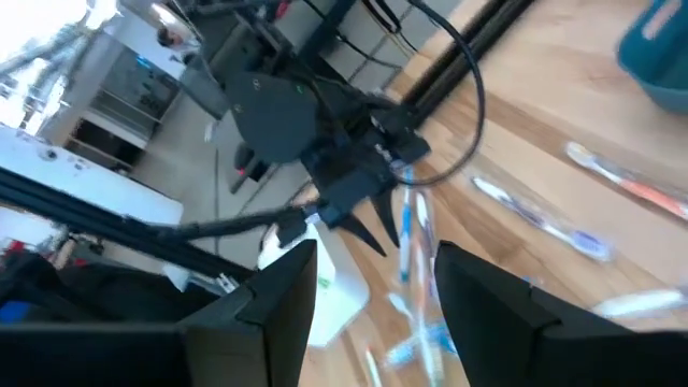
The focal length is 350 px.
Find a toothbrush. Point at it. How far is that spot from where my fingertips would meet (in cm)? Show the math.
Where the fingertips would meet: pixel (377, 254), depth ≈ 10.9 cm
Toothbrush: pixel (578, 240), depth ≈ 34.0 cm
Ahead = object depth − fingertip depth = 34.0 − 10.9 = 23.1 cm
Right of the fingertips ≈ 22.1 cm
Down from the fingertips ≈ 2.5 cm
Distance = √(ahead² + right² + down²) = √(23.1² + 22.1² + 2.5²) = 32.1 cm
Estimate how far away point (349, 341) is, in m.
0.49
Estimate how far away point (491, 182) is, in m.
0.45
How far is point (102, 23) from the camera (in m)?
3.90
